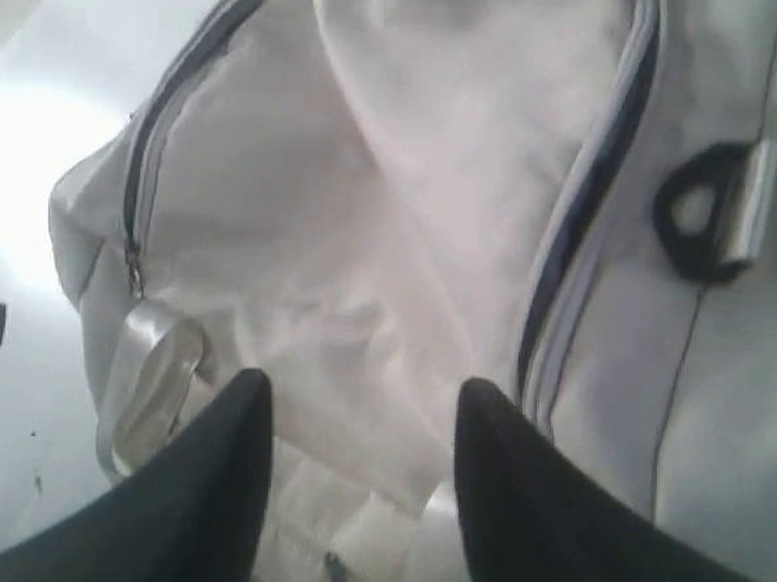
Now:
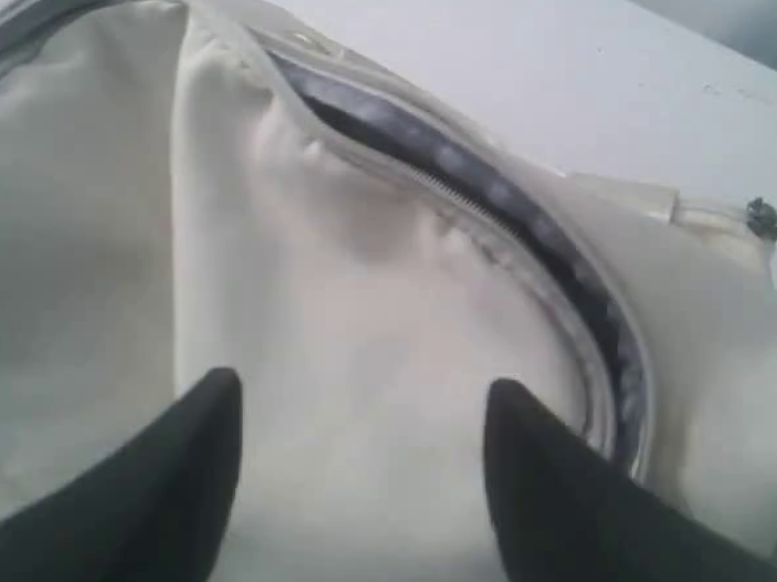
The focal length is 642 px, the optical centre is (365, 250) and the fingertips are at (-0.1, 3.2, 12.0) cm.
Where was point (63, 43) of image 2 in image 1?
[238, 37]
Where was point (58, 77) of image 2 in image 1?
[241, 53]
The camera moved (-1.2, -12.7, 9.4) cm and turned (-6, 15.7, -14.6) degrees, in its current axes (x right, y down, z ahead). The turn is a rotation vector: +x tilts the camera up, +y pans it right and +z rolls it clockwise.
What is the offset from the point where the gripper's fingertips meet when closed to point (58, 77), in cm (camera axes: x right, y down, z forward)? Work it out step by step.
Match in image 1: (241, 53)
Lens distortion: small
With the camera's turn undone = (241, 53) rotated by (6, -15.7, 14.6) degrees = (108, -97)
Parallax in y = -97 - 77 = -174 px
Pixels from centre = -97 - 250 = -347 px
Depth = (focal length * move down - pixels from centre * move ahead) / parallax = (642 * (-12.7) - (-347) * 9.4) / (-174) = (-8153.4 - (-3261.8)) / (-174) = -4891.6 / (-174) = 28.1 cm
Right of the camera ~ -13.3 cm
Down from the camera ~ -7.5 cm
Offset = (right, down, depth) - fingertips = (-13.3, -7.5, 28.1) - (-0.1, 3.2, 12.0) = (-13.2, -10.7, 16.1) cm
Between the fingers? no
